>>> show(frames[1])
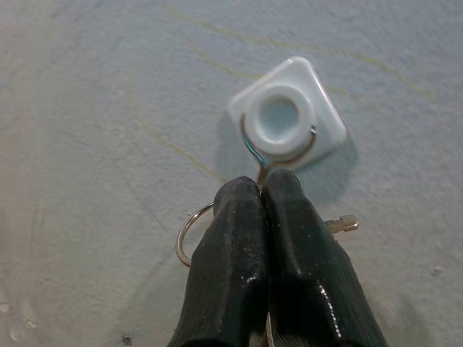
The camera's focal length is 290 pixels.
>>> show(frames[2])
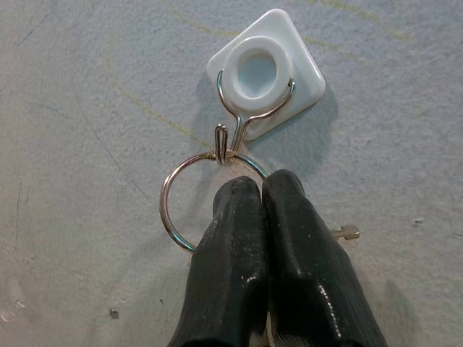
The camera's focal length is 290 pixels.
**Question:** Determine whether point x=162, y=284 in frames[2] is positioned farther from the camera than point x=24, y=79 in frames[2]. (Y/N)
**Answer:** N

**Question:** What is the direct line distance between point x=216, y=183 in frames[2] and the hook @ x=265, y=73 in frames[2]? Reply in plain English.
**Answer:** Measured in 3D, the distance from point x=216, y=183 in frames[2] to the hook @ x=265, y=73 in frames[2] is 0.055 m.

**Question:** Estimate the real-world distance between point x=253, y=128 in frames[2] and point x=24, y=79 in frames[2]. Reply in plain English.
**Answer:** Straight-line distance, point x=253, y=128 in frames[2] to point x=24, y=79 in frames[2]: 0.185 m.

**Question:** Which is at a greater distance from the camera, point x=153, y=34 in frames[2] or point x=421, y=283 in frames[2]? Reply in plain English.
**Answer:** Looking at point x=153, y=34 in frames[2] and point x=421, y=283 in frames[2], the one further back is point x=153, y=34 in frames[2].

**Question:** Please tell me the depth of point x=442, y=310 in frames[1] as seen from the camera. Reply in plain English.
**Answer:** The estimated depth of point x=442, y=310 in frames[1] from the camera is 0.107 m.

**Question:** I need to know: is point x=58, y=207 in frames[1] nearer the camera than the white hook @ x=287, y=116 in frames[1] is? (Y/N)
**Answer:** N

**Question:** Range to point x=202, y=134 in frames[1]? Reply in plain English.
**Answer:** Point x=202, y=134 in frames[1] has a depth from the camera of 0.152 m.

